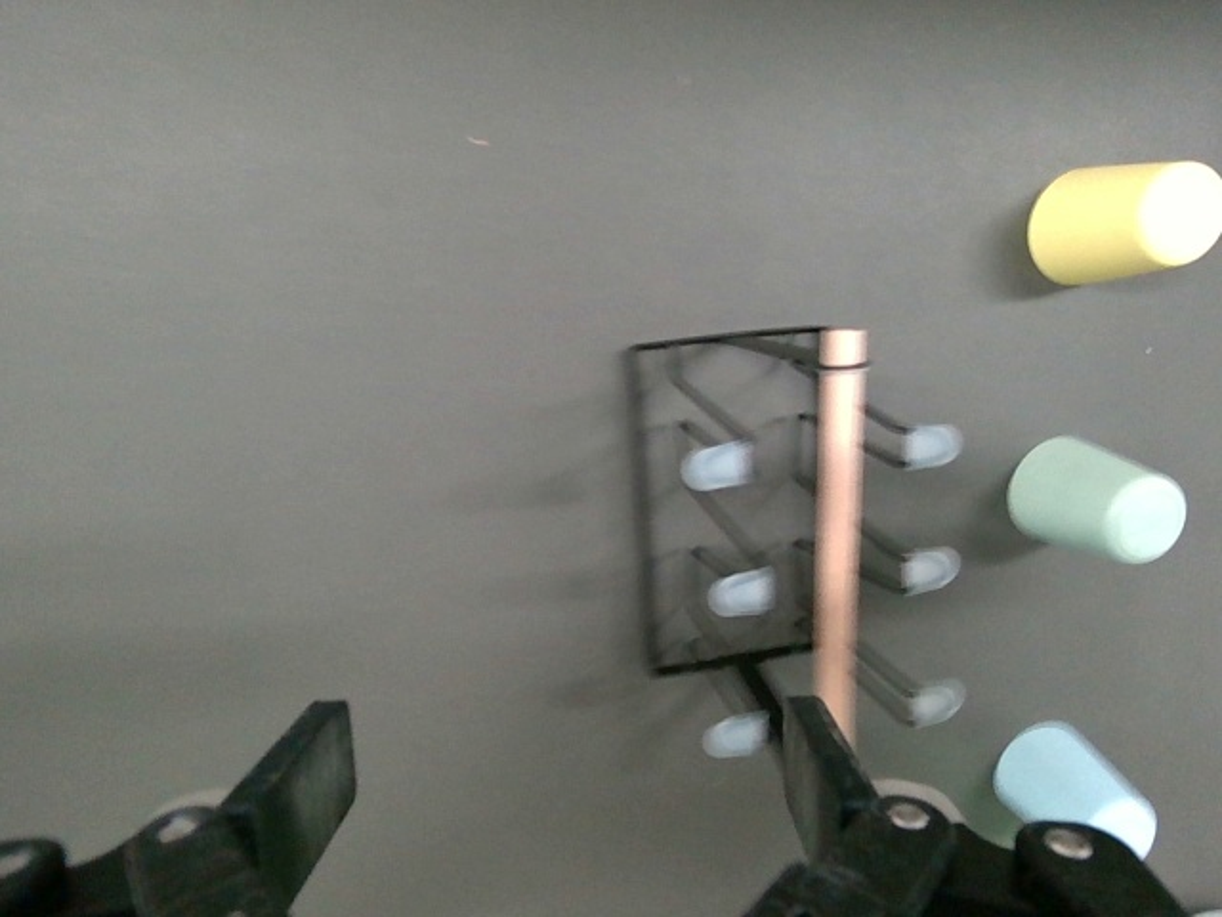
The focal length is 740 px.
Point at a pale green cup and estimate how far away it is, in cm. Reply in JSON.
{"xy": [1079, 495], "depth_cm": 47.3}
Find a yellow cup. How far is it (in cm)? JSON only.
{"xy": [1104, 220], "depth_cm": 44.0}
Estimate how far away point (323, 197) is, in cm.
42.8
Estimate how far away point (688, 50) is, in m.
0.441
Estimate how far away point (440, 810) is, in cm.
51.6
